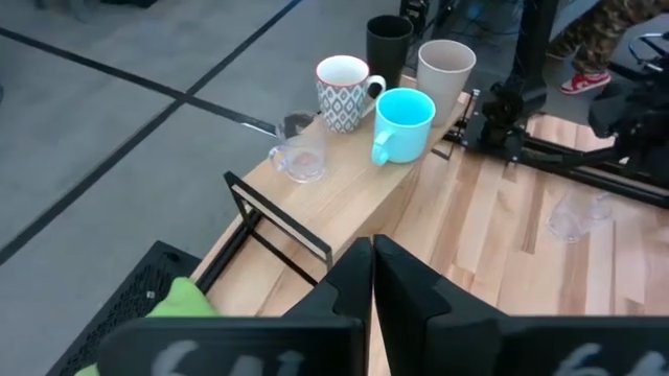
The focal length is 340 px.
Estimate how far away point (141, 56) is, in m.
2.485
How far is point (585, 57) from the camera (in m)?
2.200
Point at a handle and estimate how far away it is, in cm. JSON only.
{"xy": [379, 155], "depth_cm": 49.6}
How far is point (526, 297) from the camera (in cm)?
56.9
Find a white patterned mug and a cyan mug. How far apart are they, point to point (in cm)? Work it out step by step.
White patterned mug: pixel (345, 79), depth ≈ 52.9 cm
Cyan mug: pixel (405, 106), depth ≈ 53.1 cm
Gap in the image plane ≈ 10.2 cm
Depth gap = 53.1 - 52.9 = 0.2 cm
Straight-line distance = √(gap in the image plane² + depth gap²) = √(10.2² + 0.2²) = 10.2 cm
